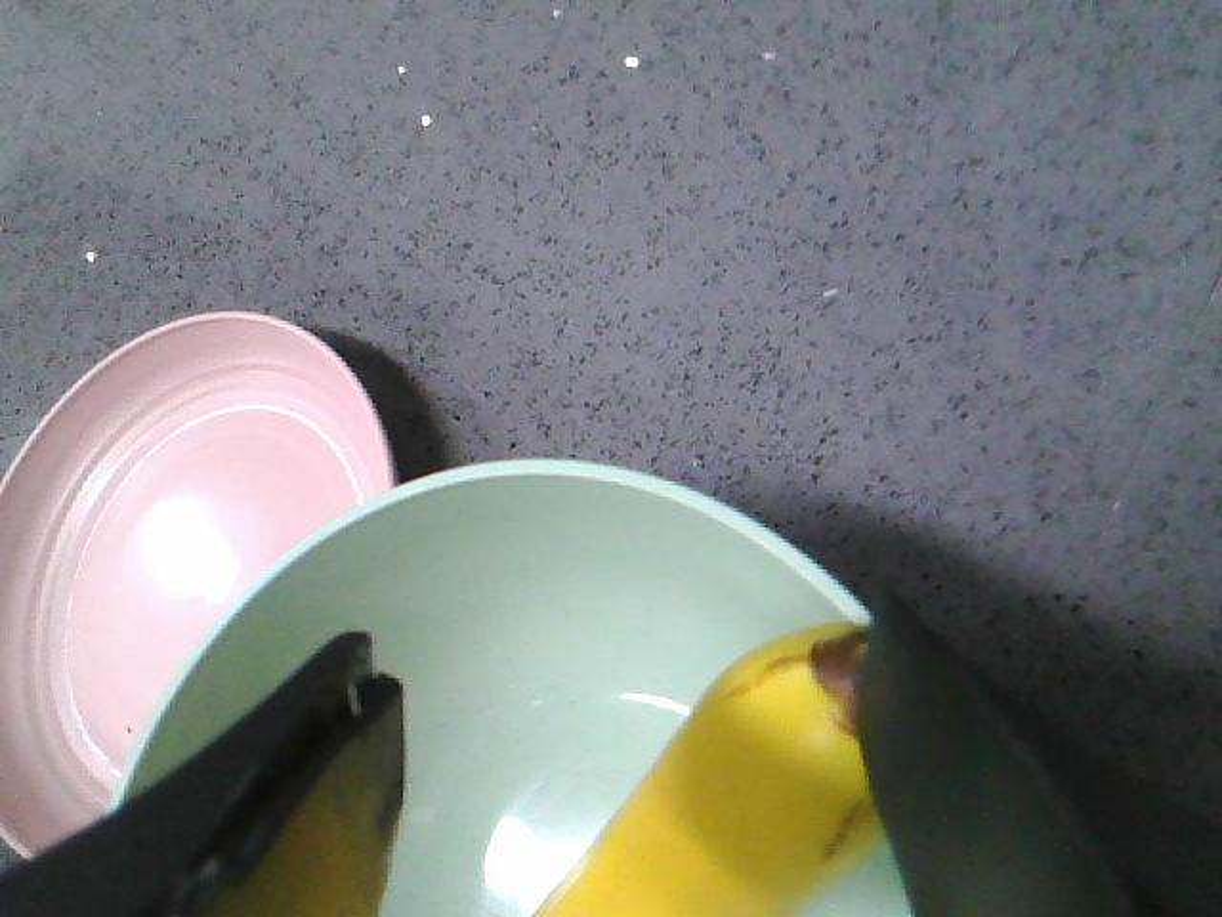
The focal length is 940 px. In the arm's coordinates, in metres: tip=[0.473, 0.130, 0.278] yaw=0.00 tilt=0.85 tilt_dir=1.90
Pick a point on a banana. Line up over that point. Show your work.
Banana: at (766, 786)
Where the gripper would land: (718, 732)
Gap right in the image ≈ 0.007 m
Gap up in the image ≈ -0.008 m
Image right, in the arm's axes = (cos(yaw), sin(yaw)) = (cos(0.00), sin(0.00)) = (1.000, 0.000)
Image up, in the arm's axes = (-sin(yaw), cos(yaw)) = (0.000, 1.000)
Move = gap right × image right + gap up × image up = 0.007 × (1.000, 0.000) + (-0.008) × (0.000, 1.000) = (0.007, -0.008) m
New position = tip + move = (0.473, 0.130) + (0.007, -0.008) = (0.480, 0.122) m
Length of the move = √(0.007² + (-0.008)²) = 0.011 m
Lined up before the move (within 0.02 m)? 0.011 < 0.02, so yes
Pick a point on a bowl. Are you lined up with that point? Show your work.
Bowl: at (514, 574)
Where the gripper would land: (718, 732)
Gap right in the image ≈ -0.061 m
Gap up in the image ≈ 0.047 m
Image right, in the arm's axes = (cos(yaw), sin(yaw)) = (cos(0.00), sin(0.00)) = (1.000, 0.000)
Image up, in the arm's axes = (-sin(yaw), cos(yaw)) = (0.000, 1.000)
Move = gap right × image right + gap up × image up = -0.061 × (1.000, 0.000) + 0.047 × (0.000, 1.000) = (-0.061, 0.047) m
New position = tip + move = (0.473, 0.130) + (-0.061, 0.047) = (0.412, 0.177) m
Length of the move = √((-0.061)² + 0.047²) = 0.077 m
Lined up (within 0.02 m)? 0.077 ≥ 0.02, so no
